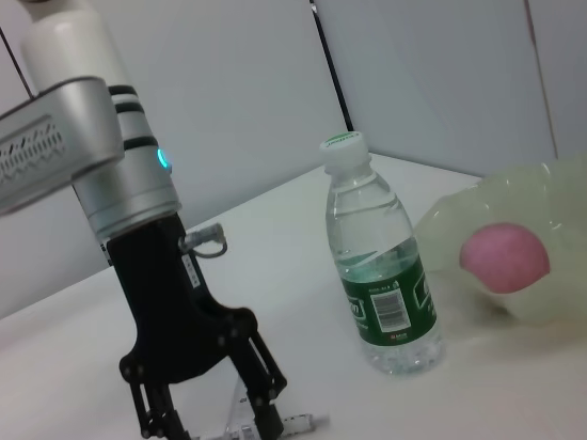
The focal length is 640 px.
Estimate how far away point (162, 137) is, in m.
0.897
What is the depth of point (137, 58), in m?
0.859
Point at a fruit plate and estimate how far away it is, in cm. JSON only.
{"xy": [567, 205], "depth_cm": 57.9}
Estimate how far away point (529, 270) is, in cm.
48.2
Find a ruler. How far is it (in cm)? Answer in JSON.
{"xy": [240, 412], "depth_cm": 49.6}
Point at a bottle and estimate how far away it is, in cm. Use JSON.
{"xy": [380, 269], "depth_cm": 44.3}
